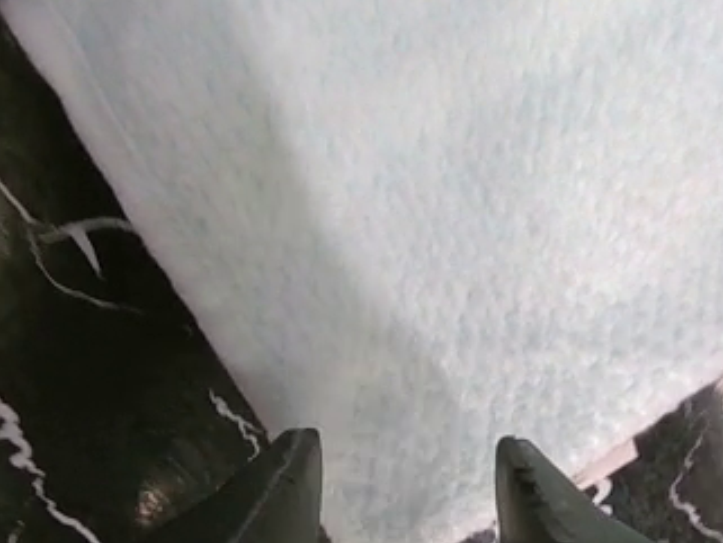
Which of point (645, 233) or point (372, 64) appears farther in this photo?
point (645, 233)

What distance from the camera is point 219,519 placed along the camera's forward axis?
0.10 metres

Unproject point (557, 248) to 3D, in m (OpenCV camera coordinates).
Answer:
(0.036, -0.004, 0.161)

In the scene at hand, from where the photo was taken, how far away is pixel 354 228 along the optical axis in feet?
0.49

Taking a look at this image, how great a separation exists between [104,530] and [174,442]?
0.02 metres

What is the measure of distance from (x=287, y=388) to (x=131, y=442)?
36mm

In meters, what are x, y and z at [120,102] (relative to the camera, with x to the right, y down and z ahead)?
(-0.035, -0.024, 0.133)

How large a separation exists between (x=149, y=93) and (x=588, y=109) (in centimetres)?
7.8

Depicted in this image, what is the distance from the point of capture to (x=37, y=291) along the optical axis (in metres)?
0.15

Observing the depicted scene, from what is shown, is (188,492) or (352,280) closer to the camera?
(352,280)

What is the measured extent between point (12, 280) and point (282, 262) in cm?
4.6

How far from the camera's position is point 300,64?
0.14 m

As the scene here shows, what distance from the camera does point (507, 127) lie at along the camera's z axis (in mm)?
155

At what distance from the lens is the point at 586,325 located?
0.541 feet

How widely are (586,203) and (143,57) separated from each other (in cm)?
8.1

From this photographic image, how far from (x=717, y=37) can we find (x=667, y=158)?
25 millimetres

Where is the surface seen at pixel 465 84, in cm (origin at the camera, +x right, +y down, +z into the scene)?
(1.8, -3.2, 15.2)

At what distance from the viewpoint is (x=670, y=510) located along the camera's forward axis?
21.2cm

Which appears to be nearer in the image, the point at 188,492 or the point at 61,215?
the point at 61,215

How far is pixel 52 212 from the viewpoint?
15.1cm

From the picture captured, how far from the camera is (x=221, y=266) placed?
14.5cm
